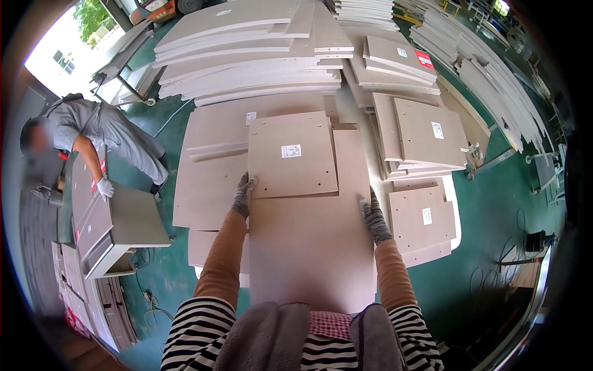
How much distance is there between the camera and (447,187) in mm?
601

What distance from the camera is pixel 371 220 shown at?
0.478 metres

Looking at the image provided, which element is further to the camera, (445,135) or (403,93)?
(403,93)

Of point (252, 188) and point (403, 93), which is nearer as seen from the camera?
point (252, 188)

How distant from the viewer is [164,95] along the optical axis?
2.009 ft

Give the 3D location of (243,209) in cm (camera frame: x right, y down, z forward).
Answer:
(-13.3, 8.3, 52.0)

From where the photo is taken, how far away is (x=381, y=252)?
0.422 m

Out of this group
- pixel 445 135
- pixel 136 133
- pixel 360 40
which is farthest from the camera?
pixel 136 133

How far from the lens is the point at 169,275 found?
1390 mm

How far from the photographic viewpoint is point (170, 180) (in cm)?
167.2

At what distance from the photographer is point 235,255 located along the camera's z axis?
410 millimetres

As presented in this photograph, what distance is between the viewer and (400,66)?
584mm

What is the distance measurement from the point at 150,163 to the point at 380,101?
1.668 metres

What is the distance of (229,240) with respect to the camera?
1.359ft

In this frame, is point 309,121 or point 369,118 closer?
point 309,121

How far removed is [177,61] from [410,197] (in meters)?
1.009

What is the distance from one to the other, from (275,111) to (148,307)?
2419 millimetres

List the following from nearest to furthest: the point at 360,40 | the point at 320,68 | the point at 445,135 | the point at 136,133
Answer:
the point at 445,135
the point at 320,68
the point at 360,40
the point at 136,133

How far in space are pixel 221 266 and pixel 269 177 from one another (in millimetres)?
305

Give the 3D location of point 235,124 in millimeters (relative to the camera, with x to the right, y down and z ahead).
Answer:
(-229, -229, 738)

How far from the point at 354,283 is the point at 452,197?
1.860 ft

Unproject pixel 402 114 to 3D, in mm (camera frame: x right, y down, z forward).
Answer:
(352, -205, 496)

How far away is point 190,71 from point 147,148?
1159 mm
